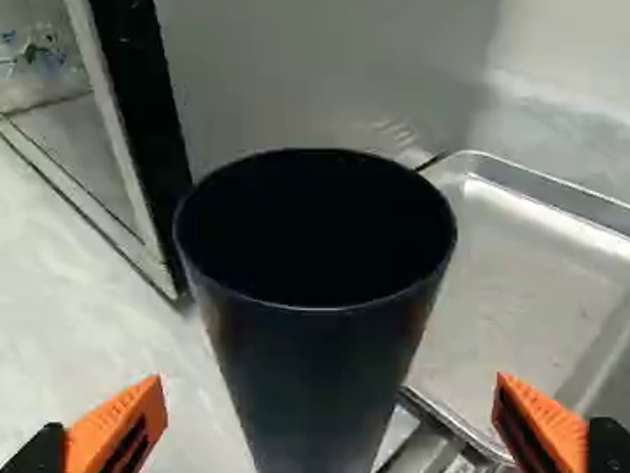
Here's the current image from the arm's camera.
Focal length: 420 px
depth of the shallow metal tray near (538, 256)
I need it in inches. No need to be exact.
The shallow metal tray near (538, 256) sits about 15 in away.
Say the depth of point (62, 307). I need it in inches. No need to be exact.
Depth: 13 in.
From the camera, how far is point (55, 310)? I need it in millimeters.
That's 318 mm.
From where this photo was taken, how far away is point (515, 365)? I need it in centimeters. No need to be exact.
About 28 cm.
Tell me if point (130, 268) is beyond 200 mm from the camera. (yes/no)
Yes
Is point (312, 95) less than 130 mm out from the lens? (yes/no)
No
